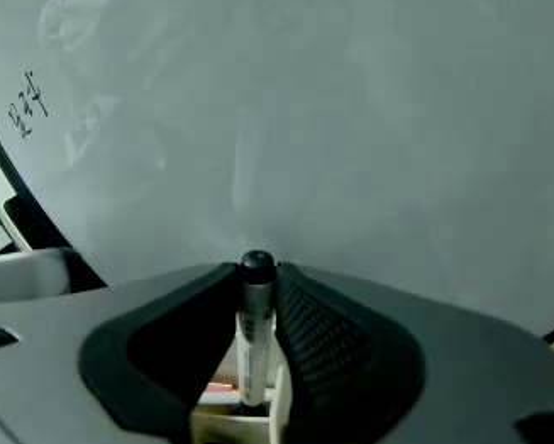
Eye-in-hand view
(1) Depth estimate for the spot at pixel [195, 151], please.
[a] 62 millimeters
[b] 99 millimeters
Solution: b
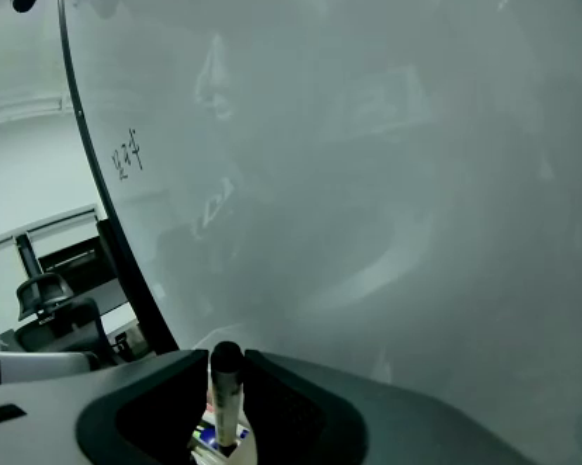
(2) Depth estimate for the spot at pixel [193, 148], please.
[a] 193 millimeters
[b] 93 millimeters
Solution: b
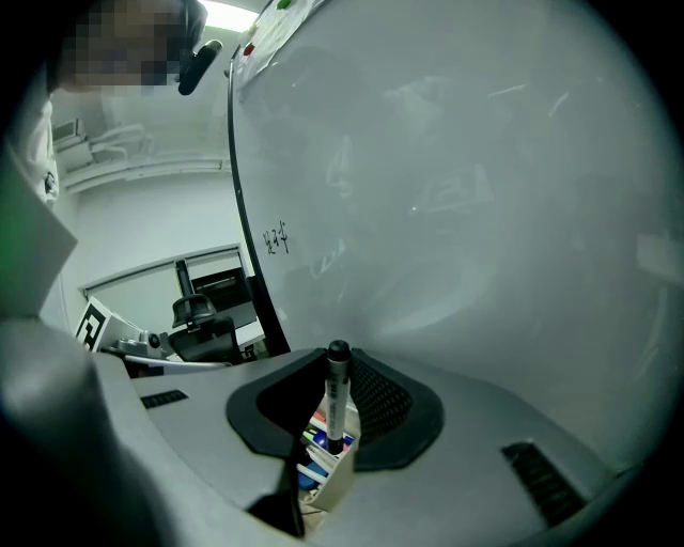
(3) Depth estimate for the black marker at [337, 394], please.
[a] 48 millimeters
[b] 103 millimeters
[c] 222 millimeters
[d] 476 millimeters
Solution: b
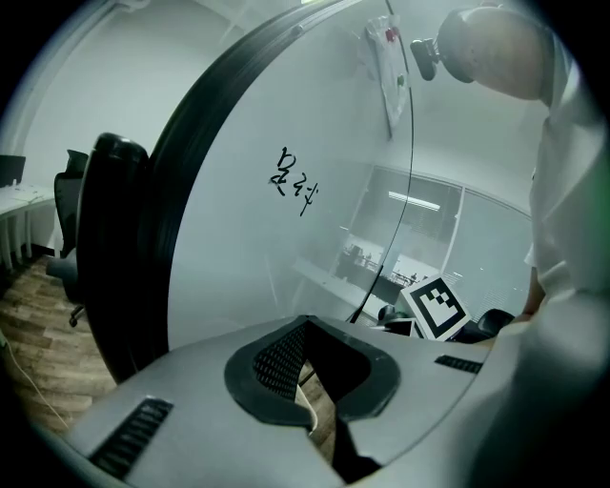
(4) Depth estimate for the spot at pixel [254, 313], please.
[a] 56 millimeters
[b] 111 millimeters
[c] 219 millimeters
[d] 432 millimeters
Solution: b
